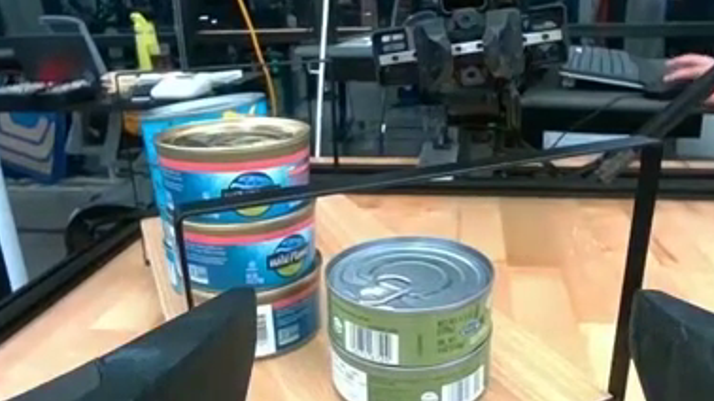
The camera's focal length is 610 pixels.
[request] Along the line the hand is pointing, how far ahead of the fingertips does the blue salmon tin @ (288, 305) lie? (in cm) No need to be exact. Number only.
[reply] 21
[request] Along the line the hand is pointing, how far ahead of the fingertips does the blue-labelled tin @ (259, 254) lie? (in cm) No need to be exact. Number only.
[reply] 21
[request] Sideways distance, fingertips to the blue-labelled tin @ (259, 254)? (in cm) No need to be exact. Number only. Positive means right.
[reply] -8
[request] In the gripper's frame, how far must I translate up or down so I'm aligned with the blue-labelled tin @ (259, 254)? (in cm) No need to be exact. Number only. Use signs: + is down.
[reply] 8
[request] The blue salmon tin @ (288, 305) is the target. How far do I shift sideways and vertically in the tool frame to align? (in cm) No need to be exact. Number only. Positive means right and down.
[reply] -7, 12
